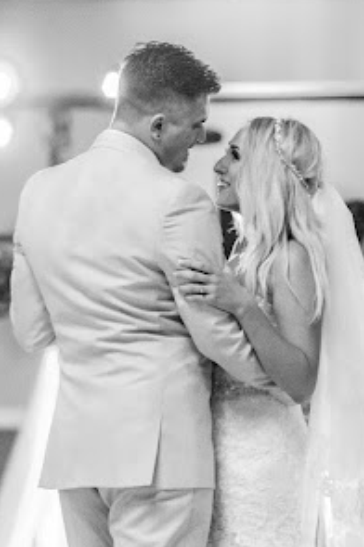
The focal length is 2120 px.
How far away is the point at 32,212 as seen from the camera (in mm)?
4333

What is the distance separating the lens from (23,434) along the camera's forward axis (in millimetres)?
9660

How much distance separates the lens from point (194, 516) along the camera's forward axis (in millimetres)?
4162

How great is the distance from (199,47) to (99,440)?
6.99m

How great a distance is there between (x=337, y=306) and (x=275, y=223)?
0.71 feet

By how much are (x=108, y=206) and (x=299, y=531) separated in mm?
763

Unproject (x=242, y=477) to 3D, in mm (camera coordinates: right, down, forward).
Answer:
(122, 414, 4284)

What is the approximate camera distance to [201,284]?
4095mm

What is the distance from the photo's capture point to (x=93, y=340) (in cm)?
419

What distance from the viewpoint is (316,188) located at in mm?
4446

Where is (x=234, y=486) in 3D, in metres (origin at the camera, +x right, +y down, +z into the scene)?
(0.11, 0.43, 4.28)

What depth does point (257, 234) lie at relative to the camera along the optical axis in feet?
14.3

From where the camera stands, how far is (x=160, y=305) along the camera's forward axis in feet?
13.8

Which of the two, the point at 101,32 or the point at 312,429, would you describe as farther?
the point at 101,32

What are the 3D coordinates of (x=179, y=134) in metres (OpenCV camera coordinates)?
(-0.01, -0.28, 4.34)

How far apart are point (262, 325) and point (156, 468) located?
355 mm

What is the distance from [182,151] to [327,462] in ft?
2.32

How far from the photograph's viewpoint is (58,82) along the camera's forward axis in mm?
11234

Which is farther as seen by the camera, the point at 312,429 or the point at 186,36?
the point at 186,36

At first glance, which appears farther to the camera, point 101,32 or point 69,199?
point 101,32

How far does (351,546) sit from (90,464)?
581 mm
